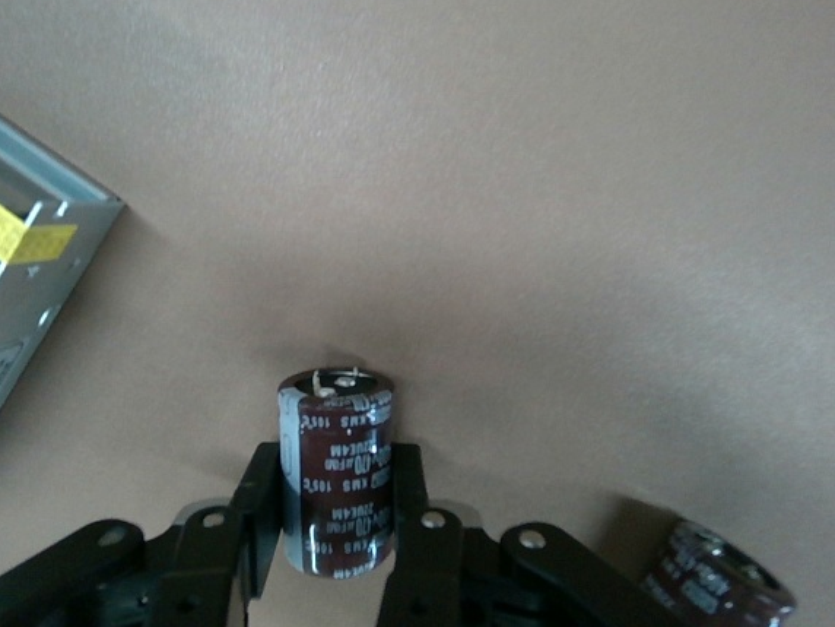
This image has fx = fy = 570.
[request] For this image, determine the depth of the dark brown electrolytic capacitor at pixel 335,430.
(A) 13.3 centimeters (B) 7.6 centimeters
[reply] (A) 13.3 centimeters
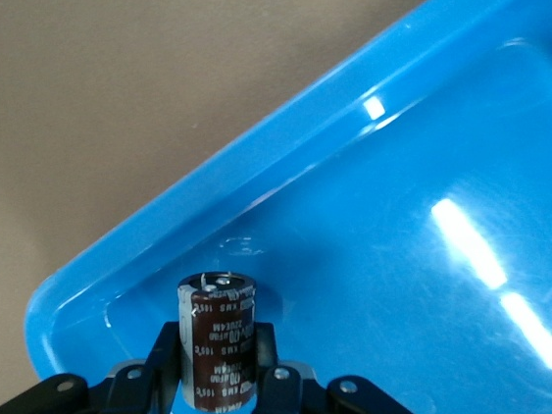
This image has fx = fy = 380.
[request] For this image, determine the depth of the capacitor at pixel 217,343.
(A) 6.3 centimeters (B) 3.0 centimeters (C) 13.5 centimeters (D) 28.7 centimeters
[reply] (C) 13.5 centimeters
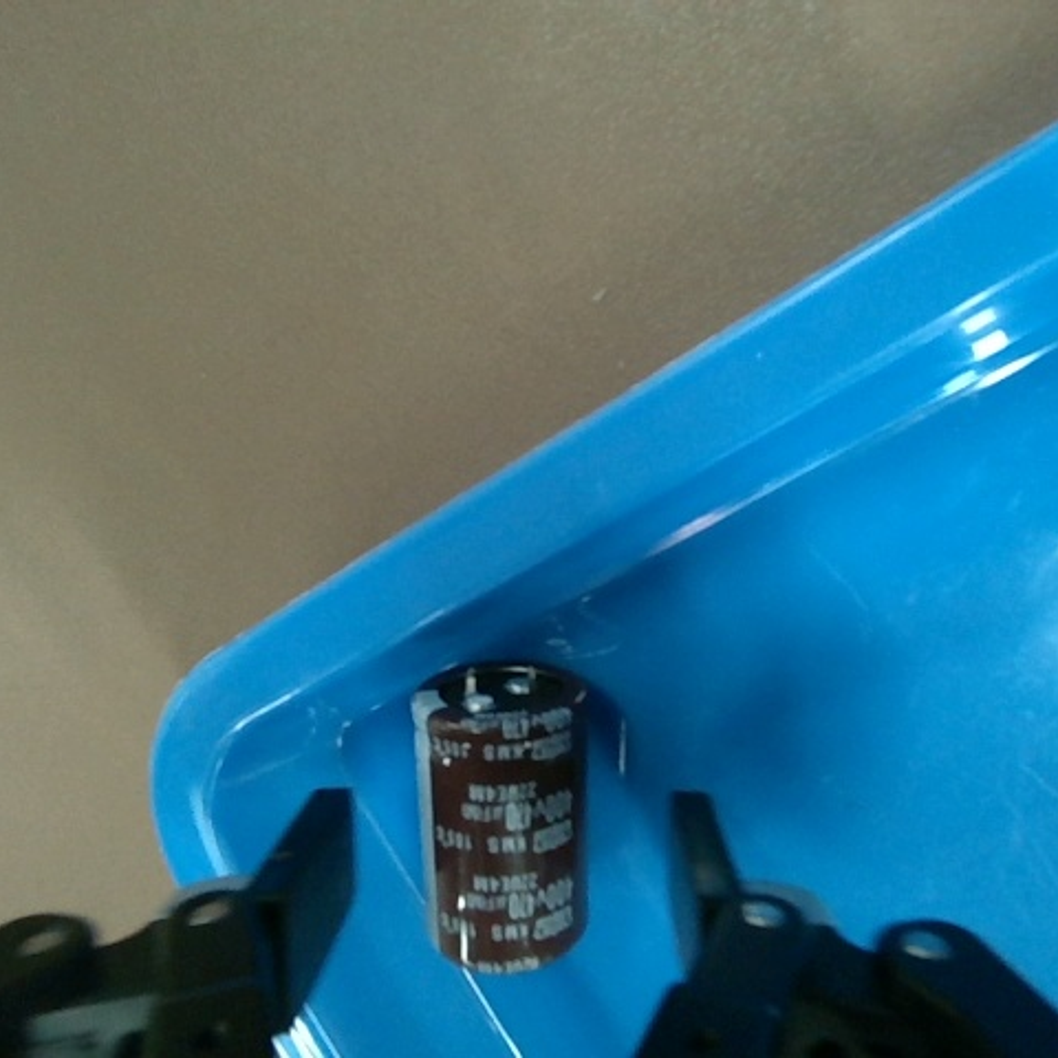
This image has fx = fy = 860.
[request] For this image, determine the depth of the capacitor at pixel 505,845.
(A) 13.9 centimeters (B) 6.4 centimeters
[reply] (A) 13.9 centimeters
